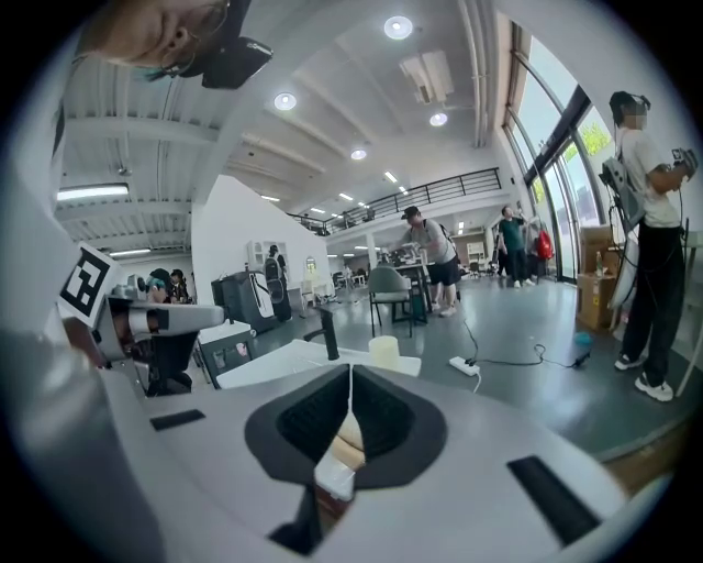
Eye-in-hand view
Is point <499, 301> or is point <259, 180> the farther one from the camera? Answer: Point <259, 180>
Which has more distance from the camera: the black faucet @ <328, 331> or the pale cup @ <382, 350>? Answer: The black faucet
How far does point <431, 341> lie from the point of view of this shot? A rough figure will do. Answer: 151 centimetres
Does point <420, 167> appear closer to the camera than point <207, 285> in this picture? Answer: Nope
Point <419, 159> closer than 400 centimetres to the lens? Answer: Nope
how far apart the black faucet @ <328, 331> and the pale cup @ <382, 350>
A rough figure will do. Answer: 22 centimetres
